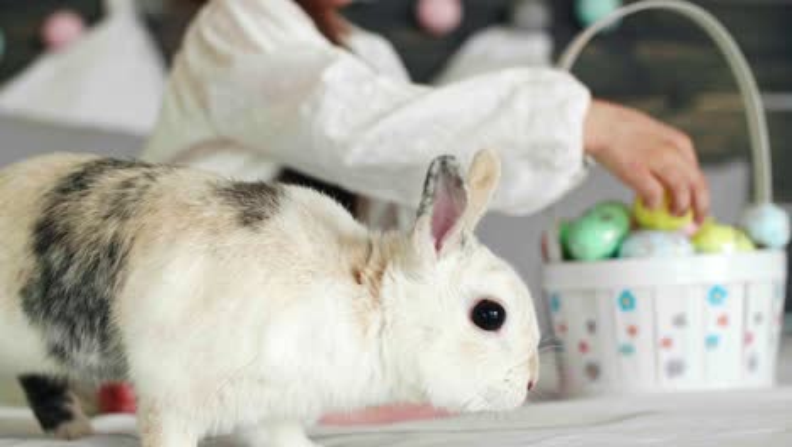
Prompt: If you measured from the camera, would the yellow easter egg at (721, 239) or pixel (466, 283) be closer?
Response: pixel (466, 283)

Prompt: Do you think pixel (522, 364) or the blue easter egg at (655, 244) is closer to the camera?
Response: pixel (522, 364)

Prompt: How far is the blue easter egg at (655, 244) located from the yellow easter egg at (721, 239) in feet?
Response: 0.2 feet

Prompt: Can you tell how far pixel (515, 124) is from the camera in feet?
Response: 3.9 feet

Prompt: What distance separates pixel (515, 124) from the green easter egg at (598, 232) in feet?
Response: 0.4 feet

